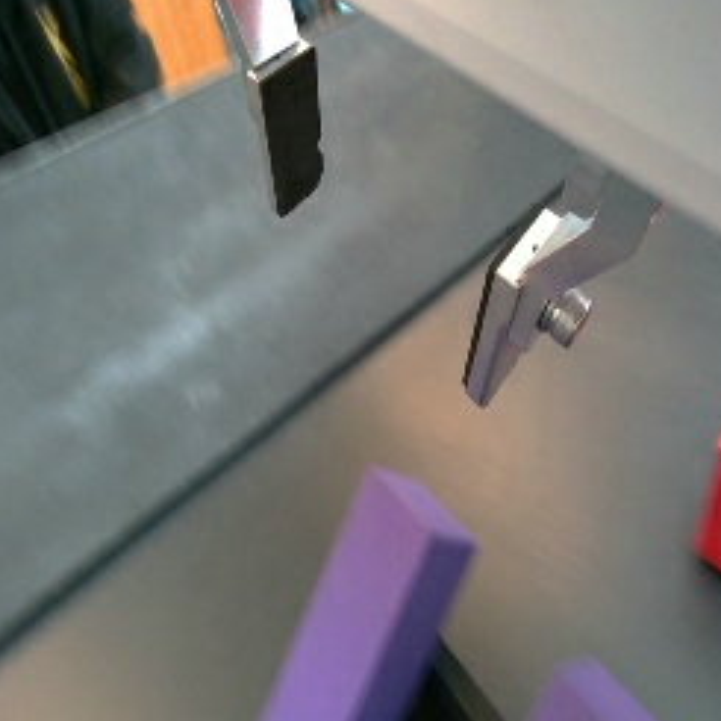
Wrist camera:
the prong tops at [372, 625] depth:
136 mm.
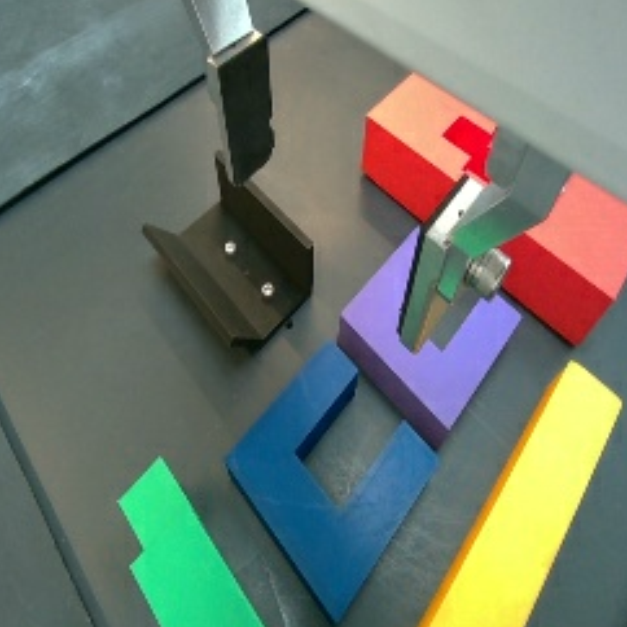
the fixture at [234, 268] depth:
356 mm.
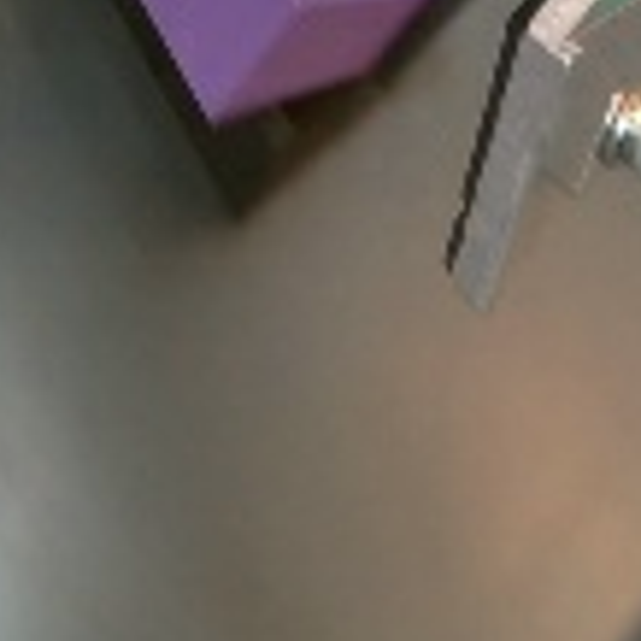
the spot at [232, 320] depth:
274 mm.
